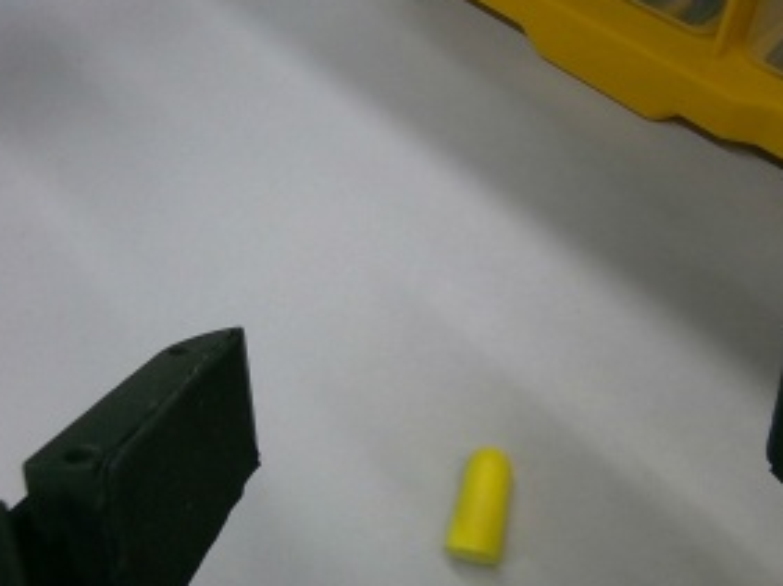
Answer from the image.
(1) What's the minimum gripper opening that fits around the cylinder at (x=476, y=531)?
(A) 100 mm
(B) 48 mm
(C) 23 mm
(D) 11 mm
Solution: D
